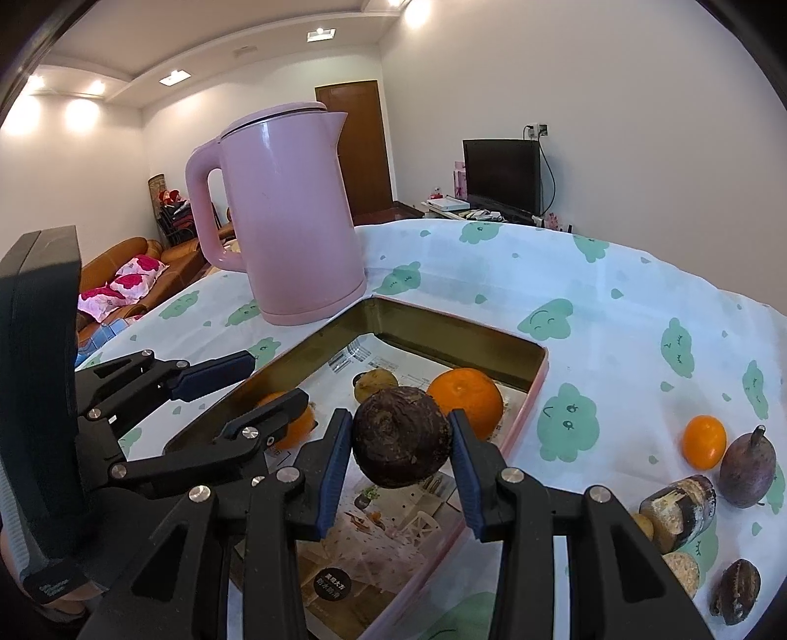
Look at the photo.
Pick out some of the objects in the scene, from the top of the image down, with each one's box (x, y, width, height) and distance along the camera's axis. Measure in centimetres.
- pink electric kettle: [185, 102, 181, 223], 28.0 cm
- black monitor: [464, 139, 78, 85], 157.8 cm
- small brown potato: [354, 368, 45, 35], 19.2 cm

